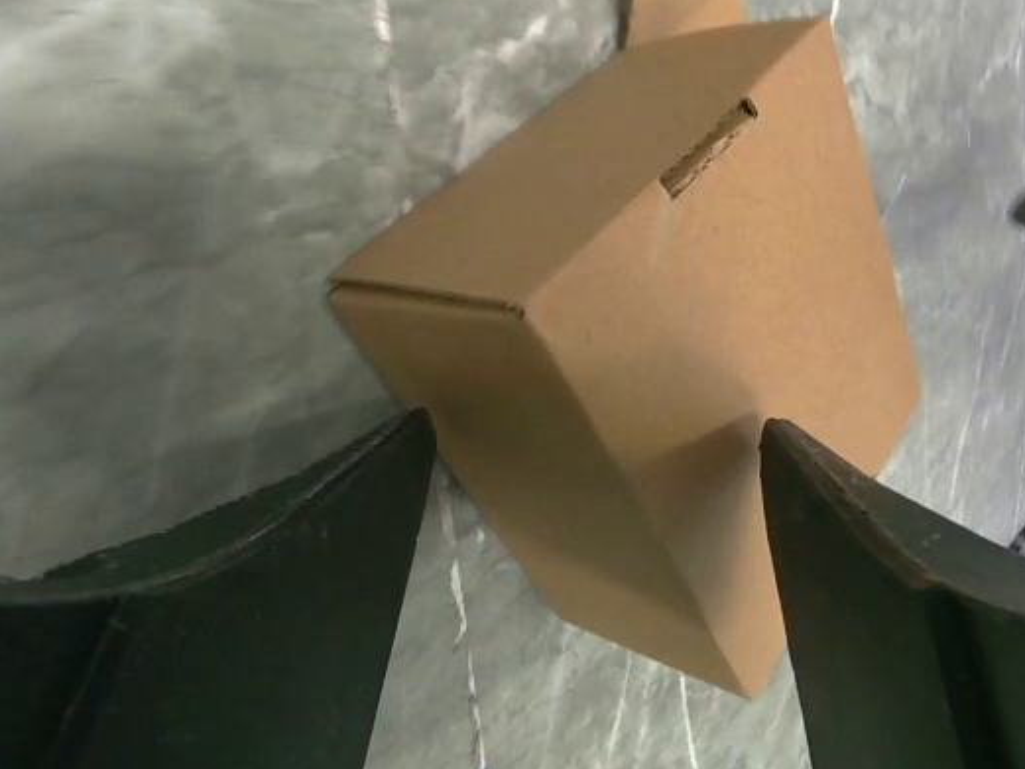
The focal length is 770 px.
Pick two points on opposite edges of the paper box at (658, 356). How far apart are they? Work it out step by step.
Actual size ≈ 12.4 cm
Opposite edges: (499, 536), (855, 134)
Size in pixels = sqrt((855 - 499)^2 + (536 - 134)^2) = 537 px
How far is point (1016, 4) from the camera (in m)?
0.43
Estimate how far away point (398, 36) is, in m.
0.16
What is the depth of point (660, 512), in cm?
13.6
